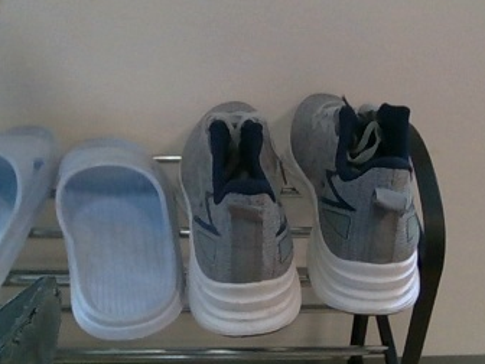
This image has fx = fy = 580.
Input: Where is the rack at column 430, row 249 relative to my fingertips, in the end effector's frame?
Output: 5.0 inches right / 8.0 inches down / 10.7 inches forward.
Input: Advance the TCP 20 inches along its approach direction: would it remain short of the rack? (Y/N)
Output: N.
